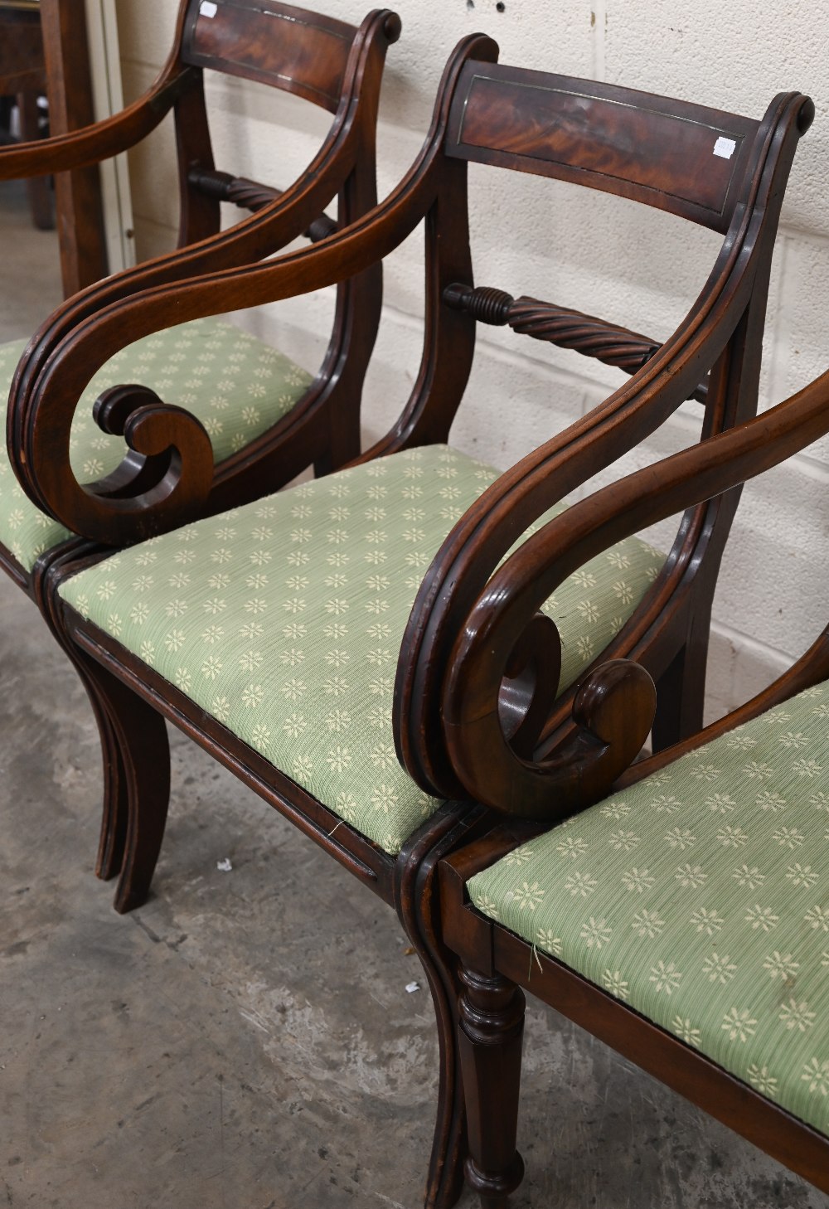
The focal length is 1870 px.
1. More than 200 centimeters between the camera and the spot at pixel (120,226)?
yes
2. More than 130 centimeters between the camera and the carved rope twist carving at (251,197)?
yes
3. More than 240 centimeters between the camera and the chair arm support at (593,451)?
no
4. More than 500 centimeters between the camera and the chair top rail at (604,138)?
no
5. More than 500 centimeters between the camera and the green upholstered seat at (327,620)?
no
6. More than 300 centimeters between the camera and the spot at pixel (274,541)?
no
